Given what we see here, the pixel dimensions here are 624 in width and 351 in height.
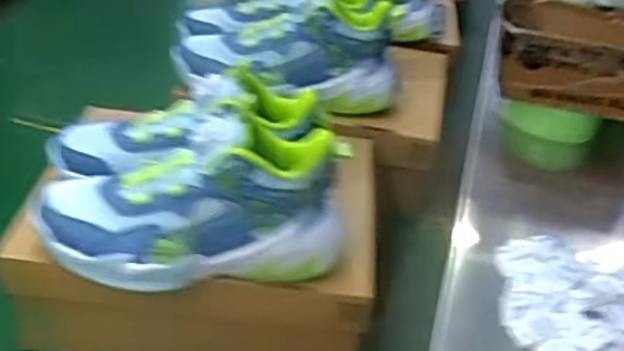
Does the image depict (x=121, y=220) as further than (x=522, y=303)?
No

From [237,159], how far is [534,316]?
13.81 inches

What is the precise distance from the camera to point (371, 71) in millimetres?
801

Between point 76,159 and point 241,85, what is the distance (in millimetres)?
160

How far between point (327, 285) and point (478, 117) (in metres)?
0.665

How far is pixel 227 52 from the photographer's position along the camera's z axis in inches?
31.43

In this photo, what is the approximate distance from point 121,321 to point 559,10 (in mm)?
786

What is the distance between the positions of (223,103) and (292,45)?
20.9cm

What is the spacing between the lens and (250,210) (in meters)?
0.539

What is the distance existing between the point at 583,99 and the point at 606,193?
14.5cm

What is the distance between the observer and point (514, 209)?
100.6cm

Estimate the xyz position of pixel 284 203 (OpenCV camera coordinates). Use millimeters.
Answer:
(-21, 21, 541)

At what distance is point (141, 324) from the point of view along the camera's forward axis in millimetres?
598

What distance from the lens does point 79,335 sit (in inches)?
24.46

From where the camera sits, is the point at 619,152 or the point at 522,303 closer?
the point at 522,303

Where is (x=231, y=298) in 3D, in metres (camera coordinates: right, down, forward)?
(-0.065, 0.098, 0.578)

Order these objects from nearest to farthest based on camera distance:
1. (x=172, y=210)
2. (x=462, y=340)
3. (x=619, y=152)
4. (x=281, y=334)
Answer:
(x=172, y=210)
(x=281, y=334)
(x=462, y=340)
(x=619, y=152)

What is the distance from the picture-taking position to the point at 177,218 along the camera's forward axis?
0.542 metres

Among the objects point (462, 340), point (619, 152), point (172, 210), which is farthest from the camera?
point (619, 152)

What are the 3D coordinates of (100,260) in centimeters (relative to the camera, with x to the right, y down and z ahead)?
(-15.9, 6.4, 54.6)

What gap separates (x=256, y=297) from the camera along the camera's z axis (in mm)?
576

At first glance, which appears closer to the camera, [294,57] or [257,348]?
[257,348]

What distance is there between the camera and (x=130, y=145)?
62.0cm
